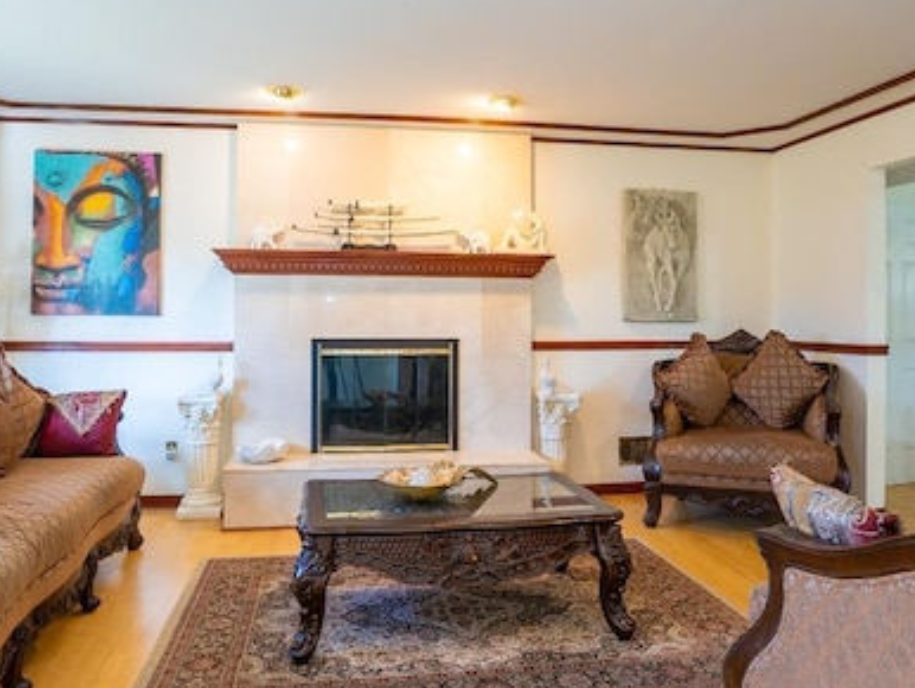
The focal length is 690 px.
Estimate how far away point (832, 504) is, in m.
1.527
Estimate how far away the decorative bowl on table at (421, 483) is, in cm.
277.3
